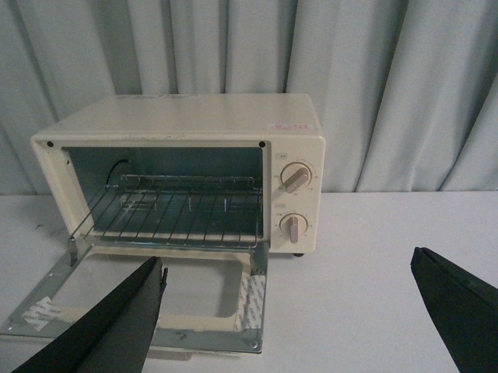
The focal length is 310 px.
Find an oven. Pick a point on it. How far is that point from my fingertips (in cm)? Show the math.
Where the fingertips would meet: pixel (274, 259), depth ≈ 10.0 cm
Oven: pixel (201, 182), depth ≈ 57.5 cm
Forward = object depth - fingertip depth = 57.5 - 10.0 = 47.5 cm
Right of the fingertips ≈ -9.8 cm
Down from the fingertips ≈ -3.7 cm
Total distance = √(forward² + right² + down²) = √(47.5² + (-9.8)² + (-3.7)²) = 48.6 cm
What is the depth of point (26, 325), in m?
0.371
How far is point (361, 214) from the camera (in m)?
0.564
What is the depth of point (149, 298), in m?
0.089
